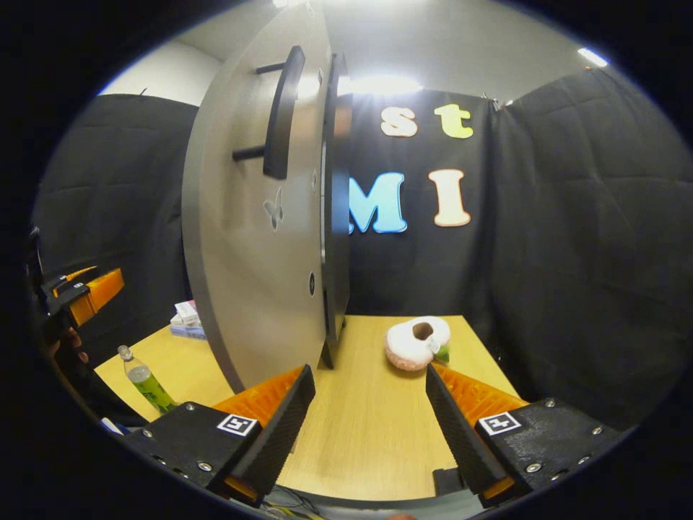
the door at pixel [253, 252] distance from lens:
17.0cm
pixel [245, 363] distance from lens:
14.3cm
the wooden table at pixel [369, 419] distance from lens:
35.1cm
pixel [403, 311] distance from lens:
91.0cm
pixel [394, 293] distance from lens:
90.4cm
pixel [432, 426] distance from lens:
31.0cm
